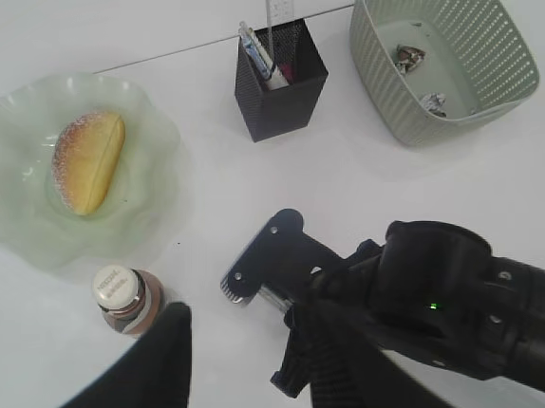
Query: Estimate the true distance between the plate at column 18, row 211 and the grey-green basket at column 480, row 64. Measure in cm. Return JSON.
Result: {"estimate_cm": 56.3}
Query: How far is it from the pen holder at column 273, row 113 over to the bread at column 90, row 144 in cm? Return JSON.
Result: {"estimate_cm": 19.5}
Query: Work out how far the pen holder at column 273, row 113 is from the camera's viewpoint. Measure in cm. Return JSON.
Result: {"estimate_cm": 50.5}
